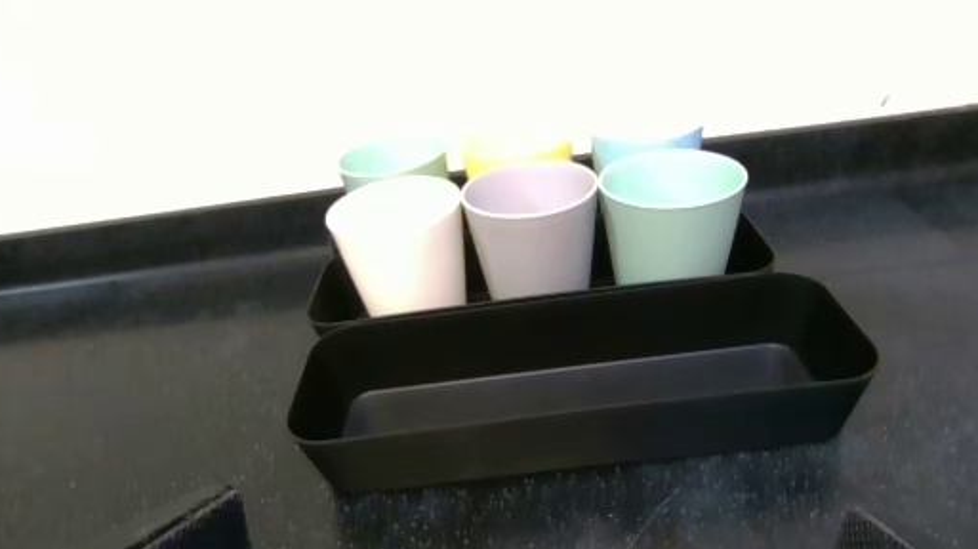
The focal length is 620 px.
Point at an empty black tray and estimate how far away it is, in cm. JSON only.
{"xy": [578, 389], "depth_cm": 33.7}
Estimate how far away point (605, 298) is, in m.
0.327
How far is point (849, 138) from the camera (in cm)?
47.4
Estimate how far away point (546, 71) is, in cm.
45.5
